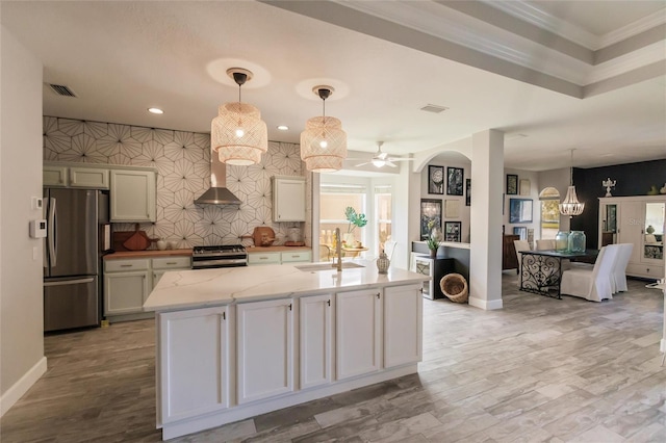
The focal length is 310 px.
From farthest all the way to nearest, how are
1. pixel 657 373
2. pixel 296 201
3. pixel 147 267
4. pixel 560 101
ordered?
pixel 296 201
pixel 147 267
pixel 560 101
pixel 657 373

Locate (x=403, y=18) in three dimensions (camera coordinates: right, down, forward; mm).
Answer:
(495, -1435, 2199)

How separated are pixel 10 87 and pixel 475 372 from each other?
4.26 metres

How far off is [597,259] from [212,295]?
5734 millimetres

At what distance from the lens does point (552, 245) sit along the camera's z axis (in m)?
6.22

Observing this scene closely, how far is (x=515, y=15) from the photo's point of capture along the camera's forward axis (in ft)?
8.09

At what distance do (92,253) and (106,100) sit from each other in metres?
1.73

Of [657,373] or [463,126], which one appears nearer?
[657,373]

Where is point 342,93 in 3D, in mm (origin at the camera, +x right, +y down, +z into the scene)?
(99, -1283, 3113)

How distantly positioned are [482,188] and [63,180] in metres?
5.47

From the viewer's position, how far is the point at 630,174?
7.07 m

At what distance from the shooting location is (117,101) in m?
3.41

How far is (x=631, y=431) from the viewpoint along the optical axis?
2.00 meters

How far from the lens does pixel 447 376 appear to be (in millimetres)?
2670

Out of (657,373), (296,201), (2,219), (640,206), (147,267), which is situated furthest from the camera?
(640,206)

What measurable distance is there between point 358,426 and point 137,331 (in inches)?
117

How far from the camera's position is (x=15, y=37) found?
2.21 m

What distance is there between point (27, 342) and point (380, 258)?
291 centimetres

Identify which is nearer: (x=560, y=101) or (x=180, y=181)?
(x=560, y=101)

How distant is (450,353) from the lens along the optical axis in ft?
10.3

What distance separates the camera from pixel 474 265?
186 inches

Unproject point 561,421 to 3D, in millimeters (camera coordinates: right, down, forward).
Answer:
(1534, 1345, 2094)

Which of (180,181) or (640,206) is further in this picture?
(640,206)
